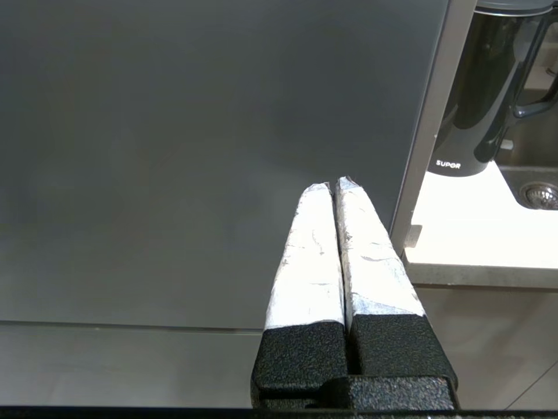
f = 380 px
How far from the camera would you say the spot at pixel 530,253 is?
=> The camera is 44.1 centimeters from the spot at pixel 530,253.
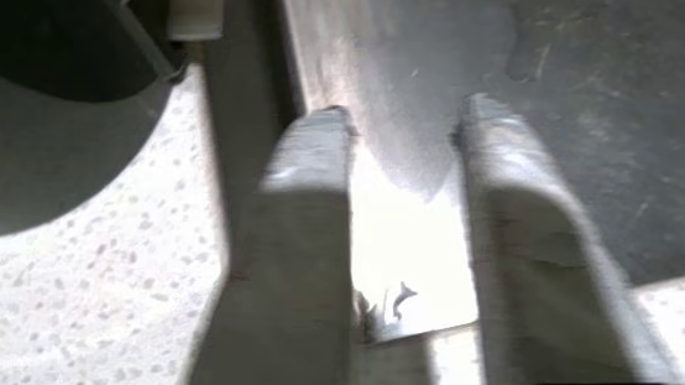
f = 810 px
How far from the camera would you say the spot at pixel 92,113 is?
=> The camera is 24.6 centimeters from the spot at pixel 92,113.
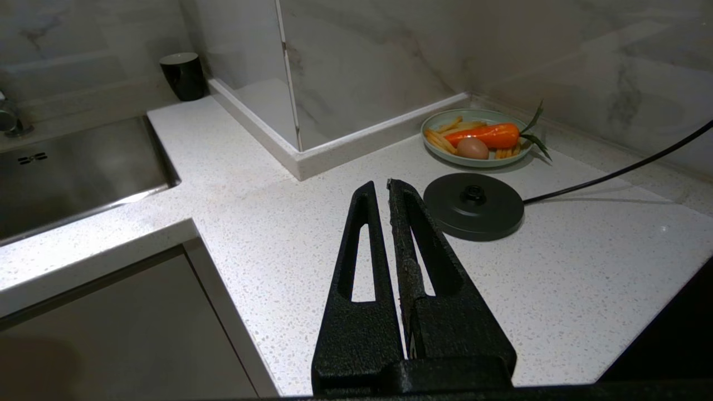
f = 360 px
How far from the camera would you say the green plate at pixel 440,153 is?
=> The camera is 60.3 centimeters from the green plate at pixel 440,153.
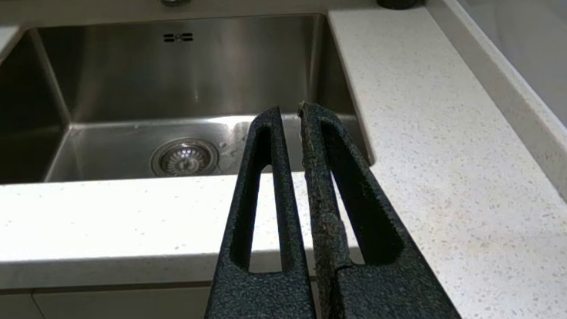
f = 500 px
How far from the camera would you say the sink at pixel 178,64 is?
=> The camera is 83.0 centimeters from the sink at pixel 178,64.
